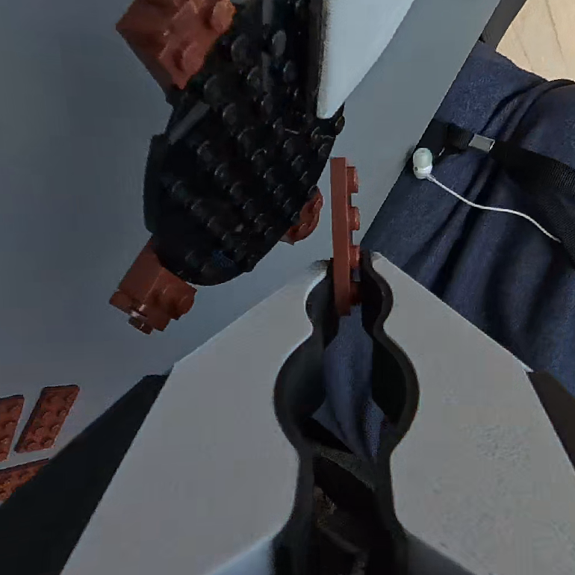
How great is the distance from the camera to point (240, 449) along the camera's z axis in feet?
0.27

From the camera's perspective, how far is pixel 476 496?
71 millimetres

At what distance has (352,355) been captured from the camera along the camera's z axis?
41.6 centimetres

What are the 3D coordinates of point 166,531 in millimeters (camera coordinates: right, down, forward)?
(-13, 29, 72)

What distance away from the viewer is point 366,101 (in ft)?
1.04

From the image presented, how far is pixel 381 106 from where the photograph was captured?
1.095ft

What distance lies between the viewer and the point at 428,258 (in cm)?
38.9

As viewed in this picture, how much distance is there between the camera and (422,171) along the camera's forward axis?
377 mm

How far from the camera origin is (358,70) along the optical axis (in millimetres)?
121

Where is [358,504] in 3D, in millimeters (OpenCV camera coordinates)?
(94, 265, 706)
